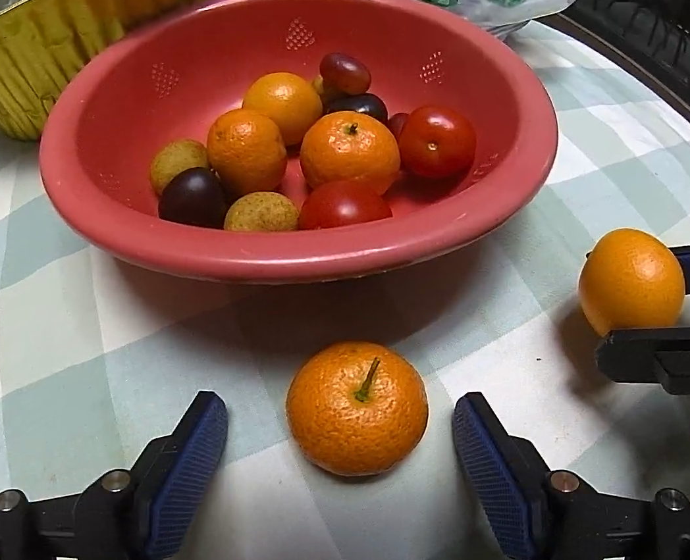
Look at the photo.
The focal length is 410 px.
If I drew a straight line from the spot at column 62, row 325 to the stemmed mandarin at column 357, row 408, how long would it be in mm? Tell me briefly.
roughly 121 mm
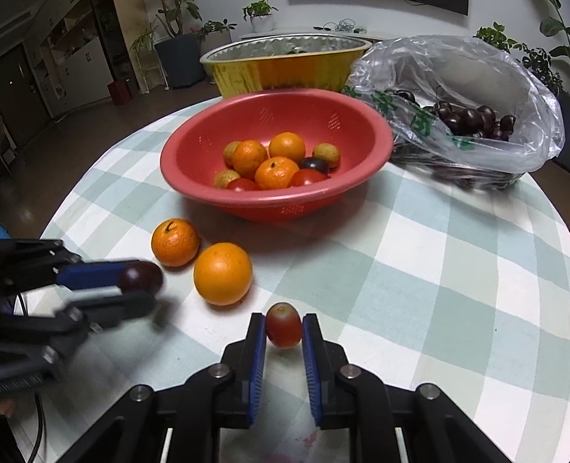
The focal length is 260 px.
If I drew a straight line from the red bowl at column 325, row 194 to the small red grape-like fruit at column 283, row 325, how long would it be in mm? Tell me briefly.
roughly 80 mm
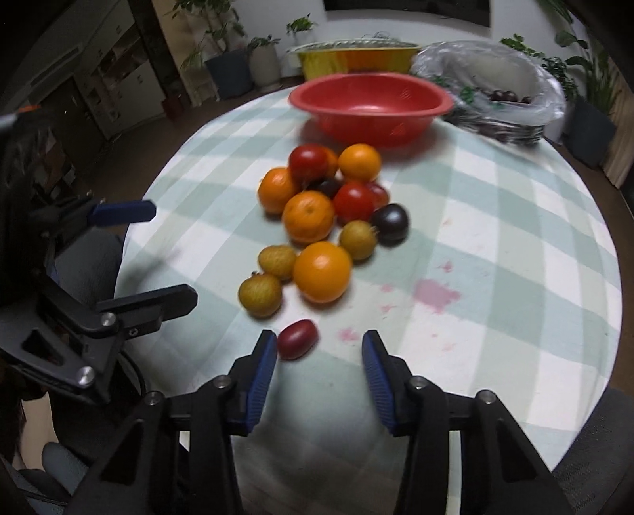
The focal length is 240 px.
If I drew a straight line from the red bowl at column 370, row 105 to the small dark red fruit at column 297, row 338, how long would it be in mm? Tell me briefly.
roughly 340 mm
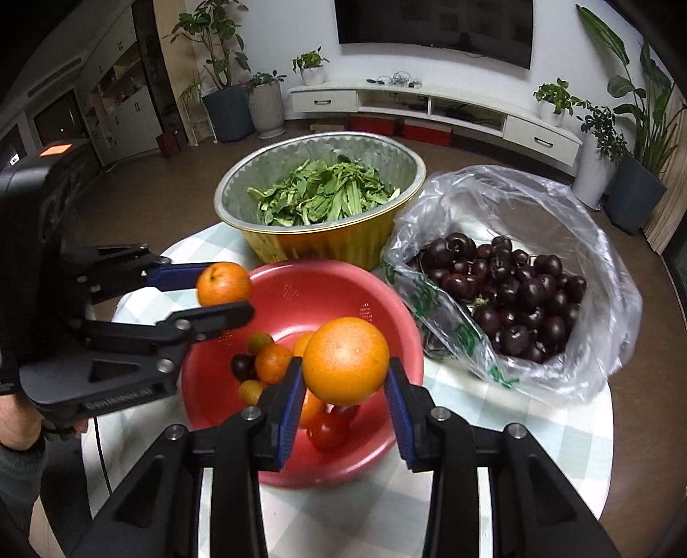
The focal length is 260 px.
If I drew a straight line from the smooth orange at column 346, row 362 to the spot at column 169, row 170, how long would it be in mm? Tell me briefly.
roughly 2694 mm
